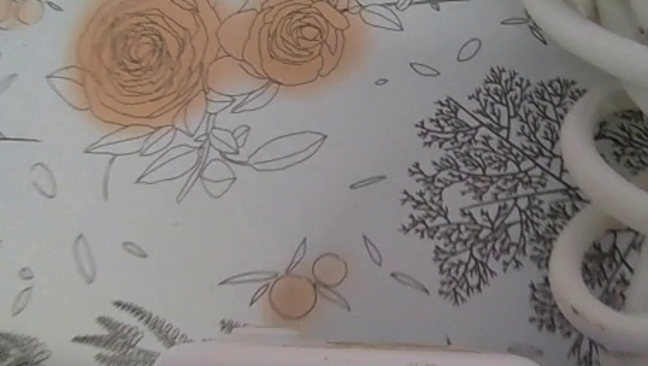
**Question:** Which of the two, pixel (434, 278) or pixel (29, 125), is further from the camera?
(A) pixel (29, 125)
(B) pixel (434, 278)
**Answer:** A

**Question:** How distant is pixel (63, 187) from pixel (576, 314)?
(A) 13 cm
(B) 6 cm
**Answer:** A

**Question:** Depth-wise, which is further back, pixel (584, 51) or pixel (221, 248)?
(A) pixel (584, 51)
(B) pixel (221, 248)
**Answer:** B

